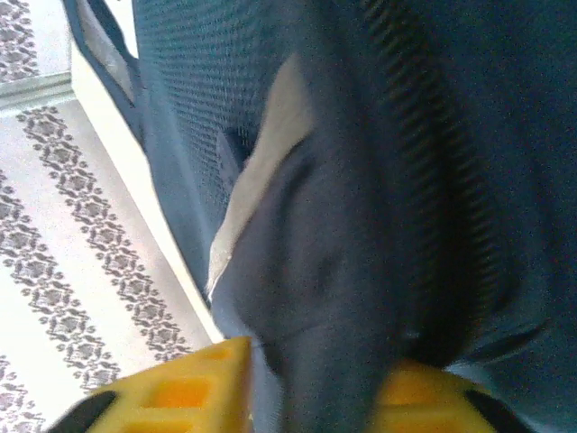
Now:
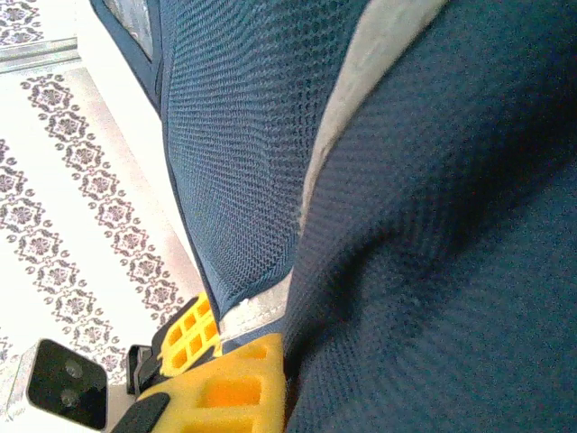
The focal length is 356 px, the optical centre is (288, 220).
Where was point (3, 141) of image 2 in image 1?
[0, 171]
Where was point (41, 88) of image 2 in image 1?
[36, 120]
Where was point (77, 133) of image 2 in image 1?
[70, 162]
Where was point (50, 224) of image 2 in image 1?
[44, 248]
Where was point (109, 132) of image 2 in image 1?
[100, 160]
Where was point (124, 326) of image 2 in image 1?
[115, 342]
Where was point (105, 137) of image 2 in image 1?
[96, 165]
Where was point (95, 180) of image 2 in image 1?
[87, 206]
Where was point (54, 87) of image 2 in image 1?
[48, 119]
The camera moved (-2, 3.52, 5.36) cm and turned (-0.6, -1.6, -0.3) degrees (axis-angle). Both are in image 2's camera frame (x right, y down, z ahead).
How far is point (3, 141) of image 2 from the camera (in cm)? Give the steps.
Match in image 1: (0, 171)
Lens distortion: small
With the camera's turn undone = (0, 171) rotated by (0.6, 1.6, 0.3) degrees = (16, 167)
Parallax in y = 167 − 141 = 26 px
Pixels from centre = 167 − 220 = -53 px
Depth = (focal length × move down − pixels from centre × move ahead) / parallax = (356 × 3.52 − (-53) × 5.36) / 26 = (1253.12 − (-284.08)) / 26 = 1537.2 / 26 = 59.1 cm
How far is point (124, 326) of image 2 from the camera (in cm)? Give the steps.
Match in image 1: (115, 342)
Lens distortion: small
With the camera's turn undone = (115, 342) rotated by (0.6, 1.6, 0.3) degrees = (127, 335)
Parallax in y = 335 − 326 = 9 px, too small to triangulate
Estimated depth ≈ 64.9 cm
